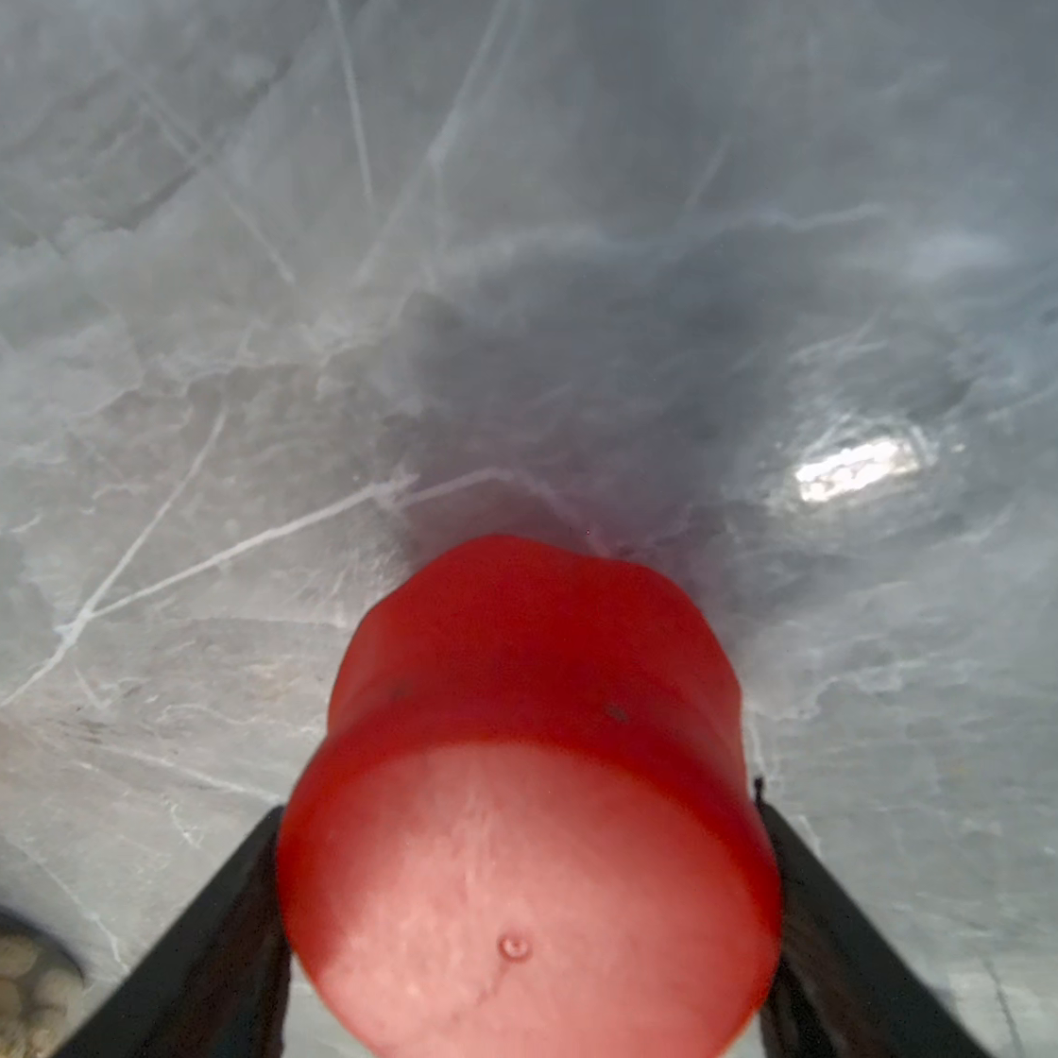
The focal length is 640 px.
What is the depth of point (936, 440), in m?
0.09
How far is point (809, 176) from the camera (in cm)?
7.6
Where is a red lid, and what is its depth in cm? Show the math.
Location: (532, 882)
Edges: (292, 797), (748, 797)
Span in pixels = 748 - 292 = 456 px
True span: about 5.3 cm
Depth = focal length * true span / span in pixels = 640 * 5.3 / 456 = 7.4 cm
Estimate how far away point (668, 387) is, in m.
0.09
